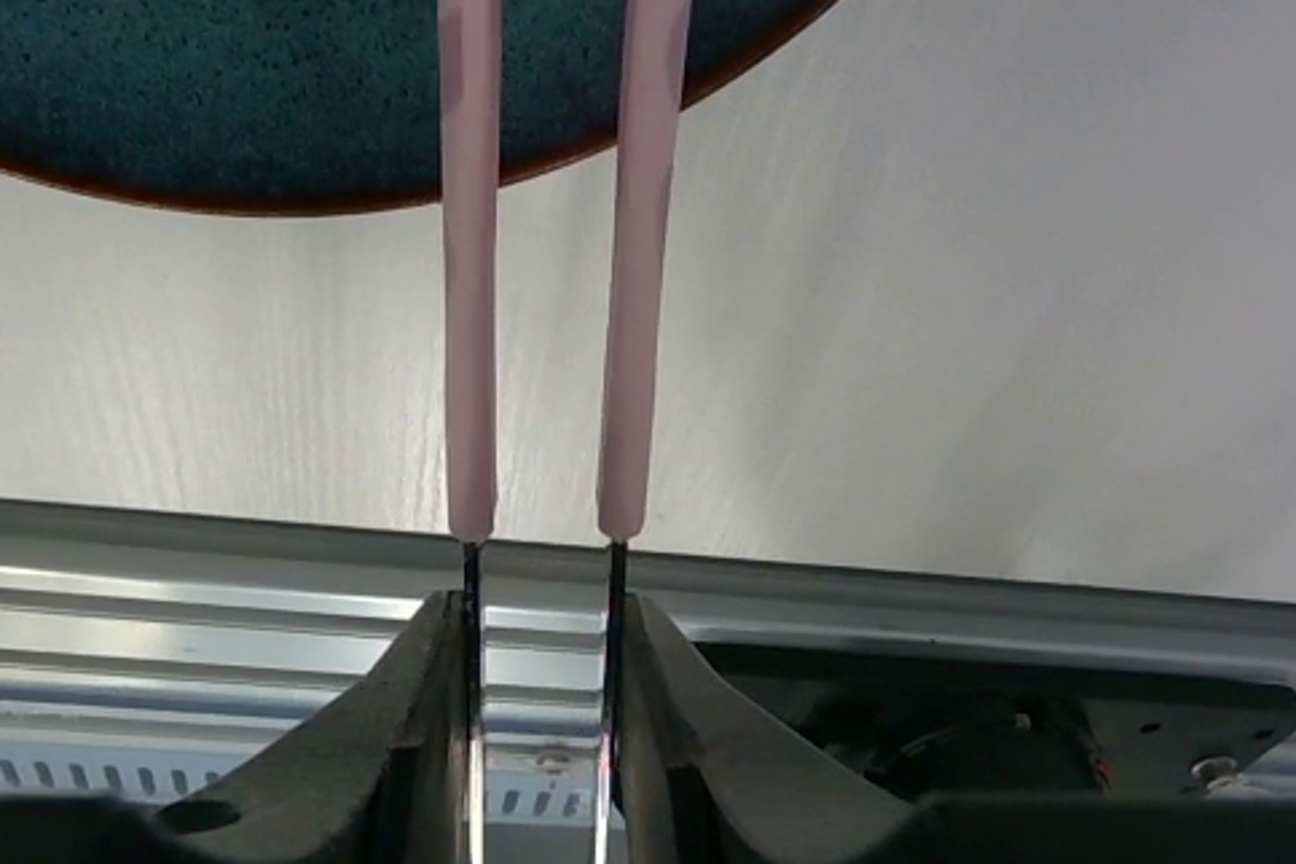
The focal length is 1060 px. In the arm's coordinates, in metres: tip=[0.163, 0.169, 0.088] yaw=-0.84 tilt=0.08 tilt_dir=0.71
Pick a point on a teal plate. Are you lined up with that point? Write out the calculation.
Teal plate: at (92, 41)
Going straight down, the gripper lands at: (544, 277)
Offset right in the image ≈ -0.063 m
Offset up in the image ≈ 0.058 m
Image right, in the arm's axes = (cos(yaw), sin(yaw)) = (cos(-0.84), sin(-0.84)) = (0.667, -0.745)
Image up, in the arm's axes = (-sin(yaw), cos(yaw)) = (0.745, 0.667)
Move = offset right · image right + offset up · image up = -0.063 · (0.667, -0.745) + 0.058 · (0.745, 0.667) = (0.001, 0.086) m
Target = tip + move = (0.163, 0.169) + (0.001, 0.086) = (0.164, 0.255) m
Distance to move = √(0.001² + 0.086²) = 0.086 m
Lined up (within 0.02 m)? 0.086 ≥ 0.02, so no
